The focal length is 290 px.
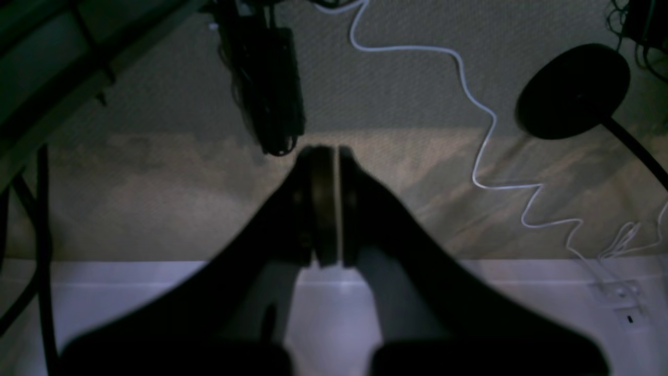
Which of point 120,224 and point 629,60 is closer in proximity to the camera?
point 629,60

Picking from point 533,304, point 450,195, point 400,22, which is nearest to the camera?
point 400,22

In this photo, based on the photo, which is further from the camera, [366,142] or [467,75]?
[366,142]

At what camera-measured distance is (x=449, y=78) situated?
0.610 meters

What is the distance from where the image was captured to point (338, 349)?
989 mm

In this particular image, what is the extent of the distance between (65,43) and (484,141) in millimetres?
787

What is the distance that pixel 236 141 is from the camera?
718mm

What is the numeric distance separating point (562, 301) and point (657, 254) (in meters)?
0.480

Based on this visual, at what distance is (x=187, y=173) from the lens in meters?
0.793

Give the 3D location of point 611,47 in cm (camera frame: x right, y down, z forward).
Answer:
(55.7, -28.4, 56.5)

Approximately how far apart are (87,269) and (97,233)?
24.1cm

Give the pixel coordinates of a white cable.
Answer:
[490,132]

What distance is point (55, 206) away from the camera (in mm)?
872

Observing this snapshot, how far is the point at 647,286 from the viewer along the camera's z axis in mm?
1110

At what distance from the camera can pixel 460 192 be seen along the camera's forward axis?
0.860m

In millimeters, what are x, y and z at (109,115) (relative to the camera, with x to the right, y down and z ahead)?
(-527, -172, 666)

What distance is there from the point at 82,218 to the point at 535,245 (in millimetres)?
1571

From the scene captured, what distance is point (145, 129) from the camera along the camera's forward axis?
0.694 meters
